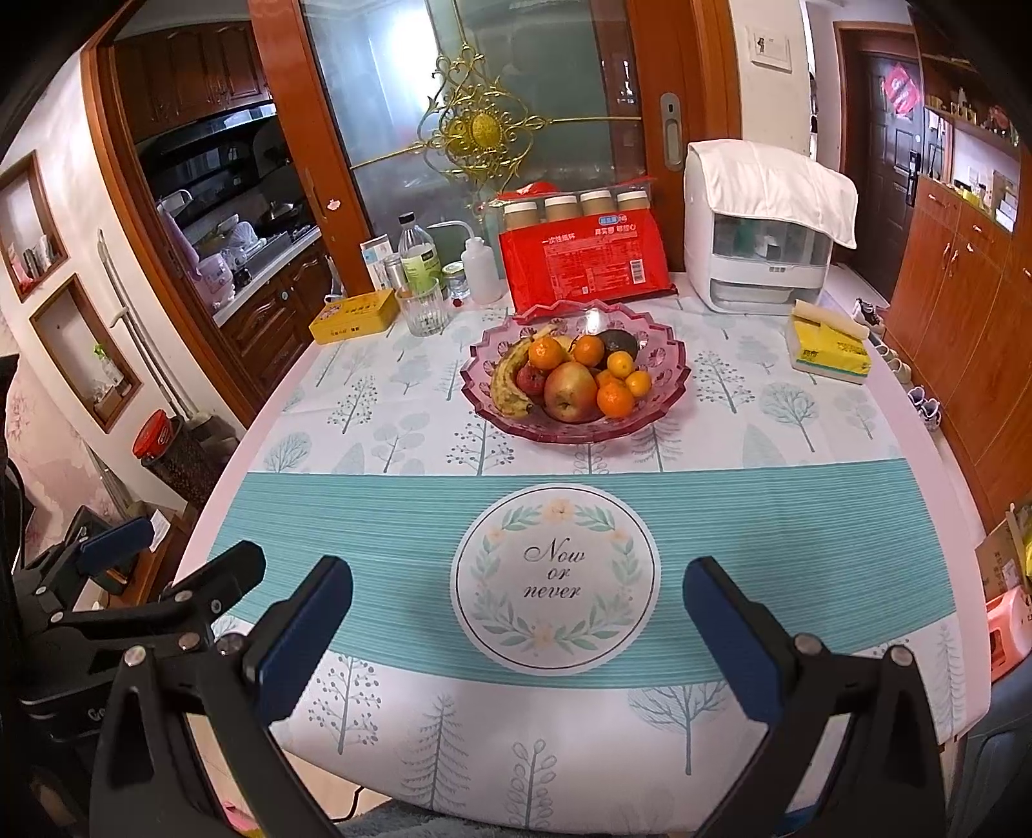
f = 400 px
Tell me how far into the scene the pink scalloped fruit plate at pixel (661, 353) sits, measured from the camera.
~47.4 cm.

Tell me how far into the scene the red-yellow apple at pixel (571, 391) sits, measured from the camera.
~43.6 cm.

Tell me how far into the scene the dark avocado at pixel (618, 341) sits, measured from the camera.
~47.5 cm.

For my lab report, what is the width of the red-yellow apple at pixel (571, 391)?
~6.0 cm.

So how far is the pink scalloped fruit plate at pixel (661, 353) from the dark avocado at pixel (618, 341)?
~5.9 cm.

